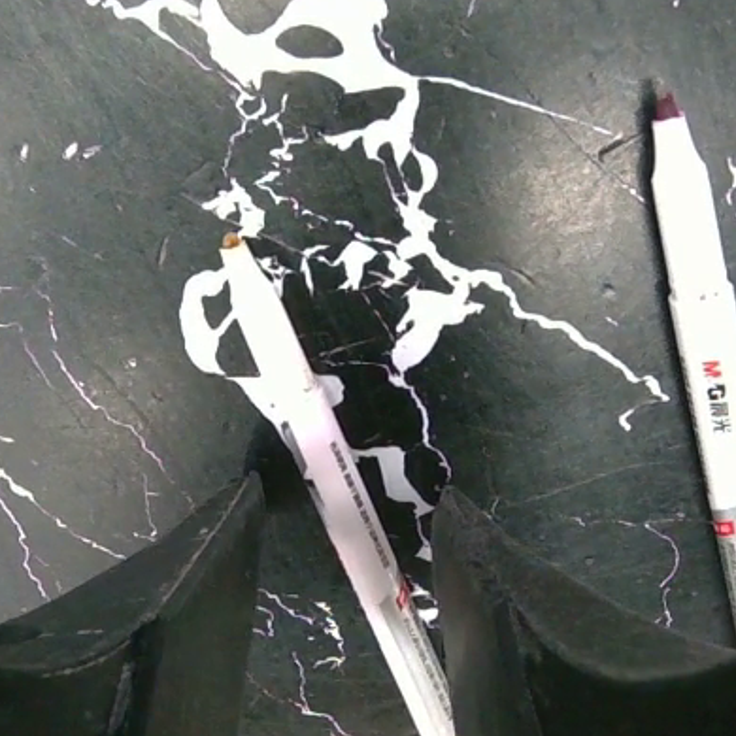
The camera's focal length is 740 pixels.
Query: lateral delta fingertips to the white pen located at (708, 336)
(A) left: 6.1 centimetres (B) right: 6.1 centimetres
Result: B
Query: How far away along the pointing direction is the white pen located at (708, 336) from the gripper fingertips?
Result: 0.6 centimetres
